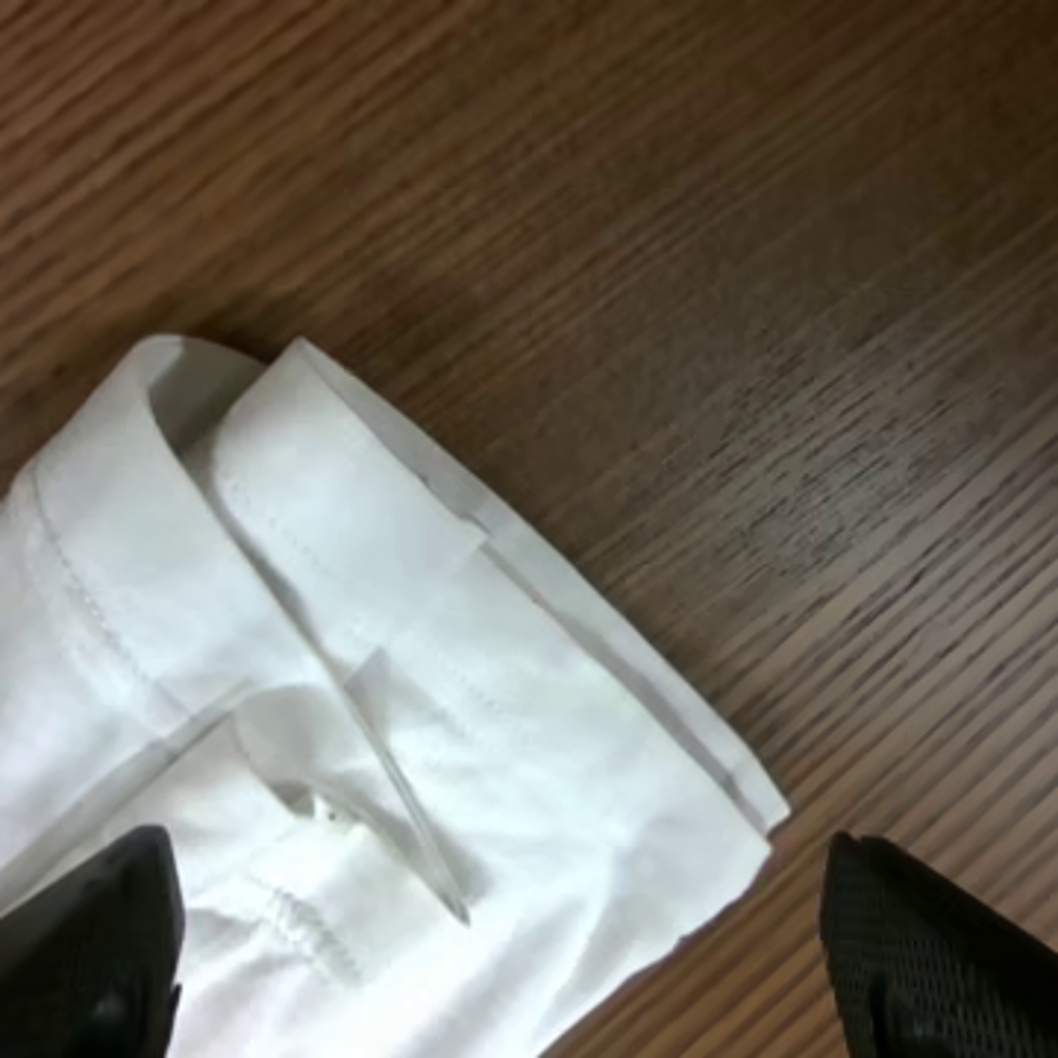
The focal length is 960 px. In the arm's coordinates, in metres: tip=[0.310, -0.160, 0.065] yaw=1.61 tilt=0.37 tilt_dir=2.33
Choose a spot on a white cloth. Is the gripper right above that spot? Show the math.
White cloth: at (254, 645)
Spot straight below the gripper: (404, 653)
Gap right in the image ≈ -0.025 m
Gap up in the image ≈ 0.005 m
Image right, in the arm's axes = (cos(yaw), sin(yaw)) = (cos(1.61), sin(1.61)) = (-0.039, 0.999)
Image up, in the arm's axes = (-sin(yaw), cos(yaw)) = (-0.999, -0.039)
Move = gap right × image right + gap up × image up = -0.025 × (-0.039, 0.999) + 0.005 × (-0.999, -0.039) = (-0.004, -0.025) m
Goal = tip + move = (0.310, -0.160) + (-0.004, -0.025) = (0.306, -0.185) m
Distance to move = √((-0.004)² + (-0.025)²) = 0.025 m
Lined up (within 0.02 m)? 0.025 ≥ 0.02, so no
